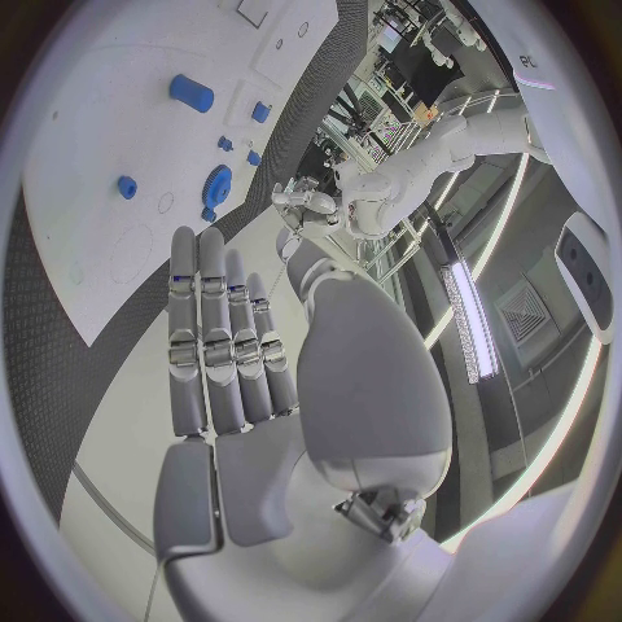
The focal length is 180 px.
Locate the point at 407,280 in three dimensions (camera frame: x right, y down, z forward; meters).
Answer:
(1.800, -0.420, 2.707)

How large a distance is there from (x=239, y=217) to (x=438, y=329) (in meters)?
1.785

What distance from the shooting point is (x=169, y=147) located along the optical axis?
0.371 feet

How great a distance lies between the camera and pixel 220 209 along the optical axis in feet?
1.041

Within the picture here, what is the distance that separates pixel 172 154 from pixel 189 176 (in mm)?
49

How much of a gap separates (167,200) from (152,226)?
0.104 ft

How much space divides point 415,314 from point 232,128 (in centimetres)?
292.8

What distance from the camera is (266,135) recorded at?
0.281m

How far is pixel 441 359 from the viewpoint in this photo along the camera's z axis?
6.667ft

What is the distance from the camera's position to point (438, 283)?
223.7cm

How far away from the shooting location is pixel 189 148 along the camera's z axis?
142mm

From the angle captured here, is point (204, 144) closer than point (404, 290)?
Yes

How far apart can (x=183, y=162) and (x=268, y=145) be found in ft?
0.822

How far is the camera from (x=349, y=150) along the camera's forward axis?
3.440ft

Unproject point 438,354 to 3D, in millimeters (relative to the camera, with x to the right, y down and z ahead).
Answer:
(1970, 511, 2079)

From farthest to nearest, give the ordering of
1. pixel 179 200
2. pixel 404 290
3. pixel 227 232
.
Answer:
pixel 404 290, pixel 227 232, pixel 179 200

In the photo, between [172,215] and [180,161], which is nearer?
[180,161]

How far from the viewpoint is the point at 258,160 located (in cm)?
28.3

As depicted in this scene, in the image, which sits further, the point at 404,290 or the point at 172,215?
the point at 404,290

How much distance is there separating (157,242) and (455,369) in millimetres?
2821

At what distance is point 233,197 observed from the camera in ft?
1.115

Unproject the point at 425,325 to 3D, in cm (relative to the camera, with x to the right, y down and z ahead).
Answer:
(186.1, 18.6, 228.9)

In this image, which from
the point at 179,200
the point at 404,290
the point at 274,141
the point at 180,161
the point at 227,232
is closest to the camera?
the point at 180,161
